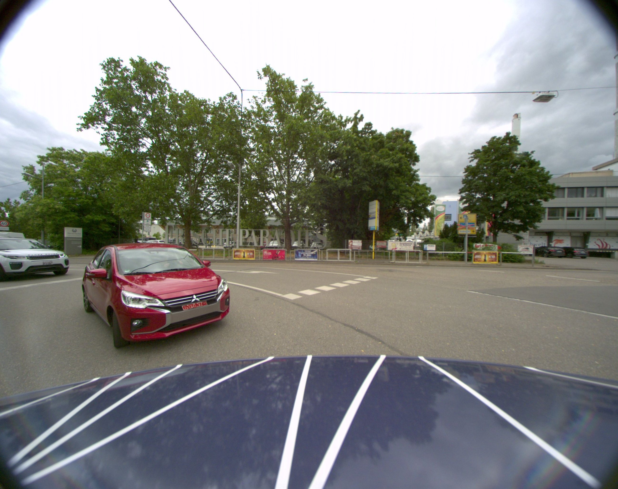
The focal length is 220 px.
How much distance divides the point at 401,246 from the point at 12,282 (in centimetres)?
2268

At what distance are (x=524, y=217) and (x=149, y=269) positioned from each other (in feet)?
98.3

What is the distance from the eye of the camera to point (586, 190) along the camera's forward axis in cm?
3391

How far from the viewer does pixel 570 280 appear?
981 cm

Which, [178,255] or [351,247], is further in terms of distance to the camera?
[351,247]

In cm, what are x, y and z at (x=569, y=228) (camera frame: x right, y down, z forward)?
(4088, -290, 3422)

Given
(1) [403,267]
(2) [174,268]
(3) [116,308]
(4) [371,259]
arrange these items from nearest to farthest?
(3) [116,308]
(2) [174,268]
(1) [403,267]
(4) [371,259]

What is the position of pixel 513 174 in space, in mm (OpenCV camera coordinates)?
(16820, -5959, 17926)

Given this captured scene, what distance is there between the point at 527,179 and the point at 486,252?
7715mm

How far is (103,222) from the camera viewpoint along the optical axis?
2719cm

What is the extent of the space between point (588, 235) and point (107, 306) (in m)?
59.4

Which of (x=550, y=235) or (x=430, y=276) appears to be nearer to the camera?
(x=430, y=276)

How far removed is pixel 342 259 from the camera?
19.0m

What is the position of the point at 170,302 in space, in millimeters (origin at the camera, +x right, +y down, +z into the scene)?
(-2042, 808, 3163)

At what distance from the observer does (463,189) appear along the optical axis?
2125cm

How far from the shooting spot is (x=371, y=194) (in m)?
23.6

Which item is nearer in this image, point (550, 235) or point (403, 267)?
point (403, 267)

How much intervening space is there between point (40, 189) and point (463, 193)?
46302 millimetres

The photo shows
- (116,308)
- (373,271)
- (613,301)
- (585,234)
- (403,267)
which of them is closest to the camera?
(116,308)

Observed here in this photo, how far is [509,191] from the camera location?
18084 millimetres

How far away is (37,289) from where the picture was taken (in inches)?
285

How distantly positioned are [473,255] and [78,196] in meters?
40.4

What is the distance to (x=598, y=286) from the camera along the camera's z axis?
27.2 feet
